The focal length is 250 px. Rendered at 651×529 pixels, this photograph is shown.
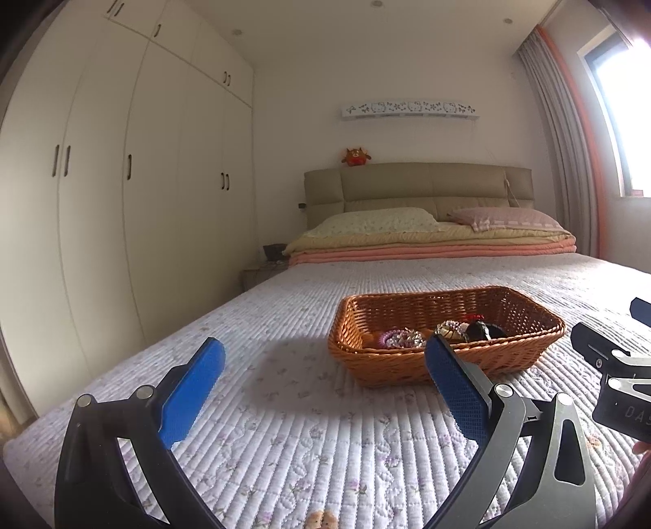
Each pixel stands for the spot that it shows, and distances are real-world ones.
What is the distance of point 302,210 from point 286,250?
2.696 ft

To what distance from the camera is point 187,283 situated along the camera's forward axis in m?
1.299

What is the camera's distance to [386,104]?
167.3 centimetres

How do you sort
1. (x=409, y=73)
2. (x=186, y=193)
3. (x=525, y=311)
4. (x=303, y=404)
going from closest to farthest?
(x=303, y=404)
(x=525, y=311)
(x=186, y=193)
(x=409, y=73)

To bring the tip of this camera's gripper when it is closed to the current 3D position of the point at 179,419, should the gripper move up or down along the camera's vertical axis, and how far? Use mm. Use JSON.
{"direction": "down", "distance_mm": 18}

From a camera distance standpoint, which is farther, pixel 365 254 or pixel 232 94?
pixel 232 94

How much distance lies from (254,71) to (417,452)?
9.448 ft

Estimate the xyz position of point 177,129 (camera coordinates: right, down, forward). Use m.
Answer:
(-0.879, -0.827, 1.125)

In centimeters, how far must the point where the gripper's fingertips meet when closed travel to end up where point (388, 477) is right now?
13.0

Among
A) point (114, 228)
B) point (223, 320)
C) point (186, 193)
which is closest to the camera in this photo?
point (223, 320)

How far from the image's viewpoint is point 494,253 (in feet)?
3.497

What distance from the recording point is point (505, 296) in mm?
333

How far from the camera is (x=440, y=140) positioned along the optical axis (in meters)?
1.688

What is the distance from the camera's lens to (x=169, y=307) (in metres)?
1.144

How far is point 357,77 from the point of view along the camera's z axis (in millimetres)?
1722

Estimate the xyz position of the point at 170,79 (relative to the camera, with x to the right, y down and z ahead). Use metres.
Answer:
(-0.926, -1.131, 0.954)

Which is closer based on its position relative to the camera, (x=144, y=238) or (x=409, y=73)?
(x=144, y=238)

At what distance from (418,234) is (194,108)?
62.76 inches

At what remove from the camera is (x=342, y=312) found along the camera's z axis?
32.5 cm

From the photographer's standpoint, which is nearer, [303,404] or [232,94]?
[303,404]

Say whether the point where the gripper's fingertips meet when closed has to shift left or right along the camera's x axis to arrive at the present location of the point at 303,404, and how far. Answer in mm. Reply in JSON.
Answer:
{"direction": "left", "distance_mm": 22}

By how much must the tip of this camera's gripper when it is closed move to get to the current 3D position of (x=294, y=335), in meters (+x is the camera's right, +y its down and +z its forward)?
(-0.052, 0.078, 0.282)

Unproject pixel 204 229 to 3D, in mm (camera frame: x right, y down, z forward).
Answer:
(-776, -256, 1471)

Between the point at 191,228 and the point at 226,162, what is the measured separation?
656 mm

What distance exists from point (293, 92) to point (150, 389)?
245.6 centimetres

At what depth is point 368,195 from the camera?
1.747m

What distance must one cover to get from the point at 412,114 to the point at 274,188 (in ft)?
4.413
